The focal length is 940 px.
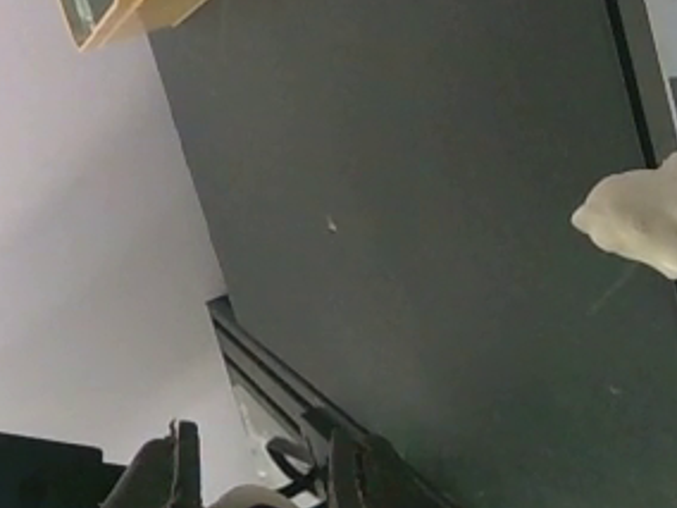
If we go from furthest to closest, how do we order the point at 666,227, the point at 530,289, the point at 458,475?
the point at 458,475 → the point at 530,289 → the point at 666,227

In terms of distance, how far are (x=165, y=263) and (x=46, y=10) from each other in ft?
0.676

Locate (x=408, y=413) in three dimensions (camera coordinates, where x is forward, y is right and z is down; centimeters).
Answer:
(39.3, 2.8, 6.4)

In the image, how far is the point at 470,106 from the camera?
0.253 metres

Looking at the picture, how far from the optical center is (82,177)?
665 millimetres

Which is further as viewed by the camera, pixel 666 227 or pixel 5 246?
pixel 5 246

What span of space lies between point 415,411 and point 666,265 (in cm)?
25.2

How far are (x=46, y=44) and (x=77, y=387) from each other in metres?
0.255

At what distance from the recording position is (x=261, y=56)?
0.398 meters

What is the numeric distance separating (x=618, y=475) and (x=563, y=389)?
25 millimetres

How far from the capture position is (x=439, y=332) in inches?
13.03

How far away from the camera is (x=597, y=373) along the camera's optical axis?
24.7cm

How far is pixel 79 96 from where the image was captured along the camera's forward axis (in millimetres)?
653

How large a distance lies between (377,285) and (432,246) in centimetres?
6.5

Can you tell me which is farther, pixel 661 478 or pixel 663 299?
pixel 661 478

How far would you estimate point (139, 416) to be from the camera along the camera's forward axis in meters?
0.718

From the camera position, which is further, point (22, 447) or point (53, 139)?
point (53, 139)

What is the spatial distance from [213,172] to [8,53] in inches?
7.63

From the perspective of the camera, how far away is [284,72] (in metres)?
0.379

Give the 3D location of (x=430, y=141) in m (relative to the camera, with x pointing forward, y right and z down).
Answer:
(0.284, 0.027, -0.034)

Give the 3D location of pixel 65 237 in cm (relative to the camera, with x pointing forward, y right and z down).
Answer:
(66.9, -19.9, -1.2)

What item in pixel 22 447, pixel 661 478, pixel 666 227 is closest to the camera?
pixel 666 227

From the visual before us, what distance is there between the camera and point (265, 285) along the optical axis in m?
0.545
